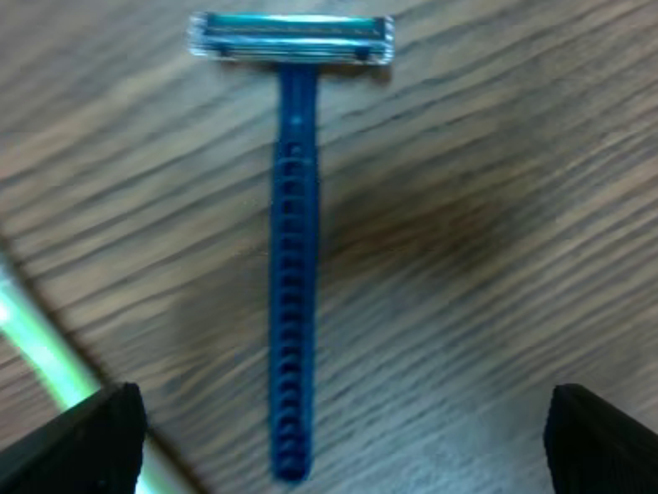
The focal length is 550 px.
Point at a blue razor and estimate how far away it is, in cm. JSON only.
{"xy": [302, 42], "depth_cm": 11.9}
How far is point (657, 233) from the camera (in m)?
0.138
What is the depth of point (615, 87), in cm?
13.4
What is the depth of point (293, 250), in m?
0.132
